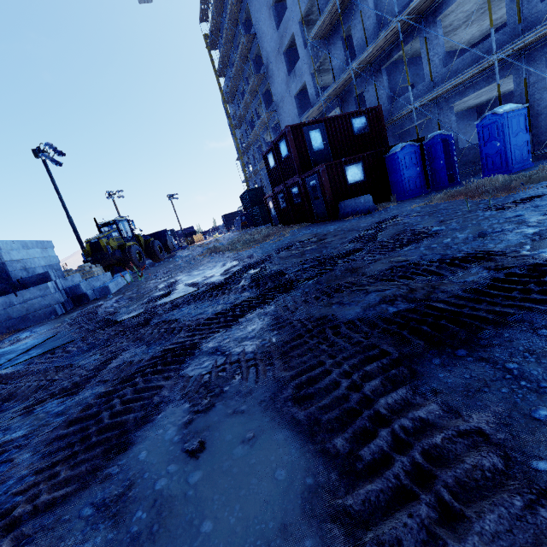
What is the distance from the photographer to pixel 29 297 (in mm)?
8711

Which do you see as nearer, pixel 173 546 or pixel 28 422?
pixel 173 546

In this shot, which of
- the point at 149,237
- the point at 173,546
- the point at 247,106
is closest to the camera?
the point at 173,546

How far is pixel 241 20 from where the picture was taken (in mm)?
32750

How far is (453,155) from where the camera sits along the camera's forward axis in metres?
11.7

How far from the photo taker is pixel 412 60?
18.2m

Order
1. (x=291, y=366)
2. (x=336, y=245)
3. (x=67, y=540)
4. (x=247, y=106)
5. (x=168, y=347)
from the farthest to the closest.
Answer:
(x=247, y=106) → (x=336, y=245) → (x=168, y=347) → (x=291, y=366) → (x=67, y=540)

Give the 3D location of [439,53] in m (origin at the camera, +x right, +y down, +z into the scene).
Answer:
(8.35, -11.05, 13.73)

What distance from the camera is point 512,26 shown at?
10930 mm

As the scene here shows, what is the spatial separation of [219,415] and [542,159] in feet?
52.9

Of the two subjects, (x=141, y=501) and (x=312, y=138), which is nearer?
(x=141, y=501)

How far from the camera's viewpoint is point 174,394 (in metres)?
2.35

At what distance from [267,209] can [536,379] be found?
69.4 feet

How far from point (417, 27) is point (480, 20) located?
531cm

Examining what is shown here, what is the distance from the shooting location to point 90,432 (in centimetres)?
202

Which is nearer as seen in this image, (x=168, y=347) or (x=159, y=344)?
(x=168, y=347)

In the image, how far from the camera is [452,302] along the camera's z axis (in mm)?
2516

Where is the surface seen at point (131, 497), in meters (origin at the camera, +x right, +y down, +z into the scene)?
(-0.75, 1.18, 1.44)

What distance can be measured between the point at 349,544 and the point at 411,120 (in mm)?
20174

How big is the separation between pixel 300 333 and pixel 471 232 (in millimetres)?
3557

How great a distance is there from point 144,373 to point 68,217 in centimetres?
2601

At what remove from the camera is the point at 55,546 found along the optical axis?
4.12ft

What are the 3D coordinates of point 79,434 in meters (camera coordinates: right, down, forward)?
(-1.47, 1.22, 2.07)
